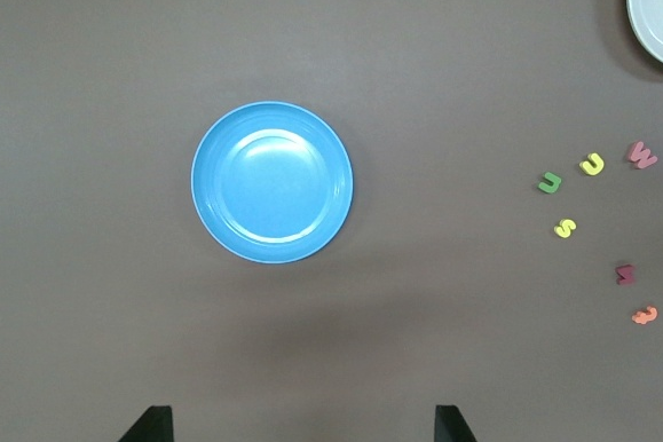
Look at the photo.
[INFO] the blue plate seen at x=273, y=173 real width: 20 cm
